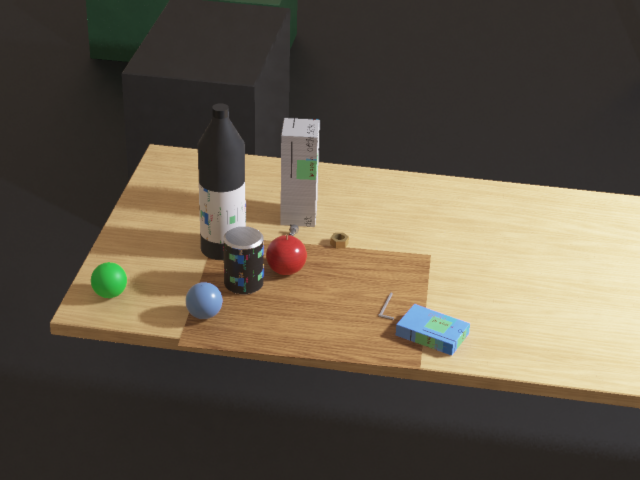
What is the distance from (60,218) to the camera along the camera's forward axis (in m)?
4.335

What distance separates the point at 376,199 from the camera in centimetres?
274.9

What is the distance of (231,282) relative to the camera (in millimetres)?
2442

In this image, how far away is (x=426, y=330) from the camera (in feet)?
7.666

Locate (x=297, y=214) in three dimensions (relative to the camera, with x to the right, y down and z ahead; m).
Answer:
(-0.045, -0.051, 2.640)

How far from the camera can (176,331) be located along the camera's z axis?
2.359 metres

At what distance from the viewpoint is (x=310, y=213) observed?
8.651 ft

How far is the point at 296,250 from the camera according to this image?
2473 millimetres

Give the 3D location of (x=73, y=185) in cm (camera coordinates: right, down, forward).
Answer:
(-84.5, -18.7, 450.9)

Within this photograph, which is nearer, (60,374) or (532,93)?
(60,374)

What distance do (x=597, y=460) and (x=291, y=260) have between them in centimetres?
135.5

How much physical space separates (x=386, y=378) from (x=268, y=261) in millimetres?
1285

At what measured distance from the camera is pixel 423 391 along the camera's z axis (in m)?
3.651

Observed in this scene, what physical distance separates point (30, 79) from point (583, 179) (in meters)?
2.170

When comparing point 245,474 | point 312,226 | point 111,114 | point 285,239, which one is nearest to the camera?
point 285,239

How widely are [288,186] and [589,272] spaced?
61.1 cm

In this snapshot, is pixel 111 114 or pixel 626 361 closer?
pixel 626 361
